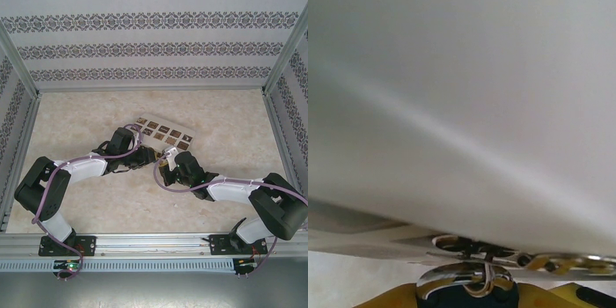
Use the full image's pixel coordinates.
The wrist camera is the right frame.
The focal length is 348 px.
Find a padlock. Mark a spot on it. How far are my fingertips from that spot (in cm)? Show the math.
Where the fingertips would meet: at (468, 303), depth ≈ 9.4 cm
Padlock: at (465, 304), depth ≈ 8.3 cm
Ahead = object depth − fingertip depth = 8.3 − 9.4 = -1.1 cm
Right of the fingertips ≈ -0.1 cm
Down from the fingertips ≈ -0.4 cm
Distance = √(ahead² + right² + down²) = √((-1.1)² + (-0.1)² + (-0.4)²) = 1.2 cm
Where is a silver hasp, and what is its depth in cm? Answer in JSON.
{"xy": [542, 262], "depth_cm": 9.1}
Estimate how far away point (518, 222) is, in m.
0.06
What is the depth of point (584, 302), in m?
0.12
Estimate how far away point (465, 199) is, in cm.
5.5
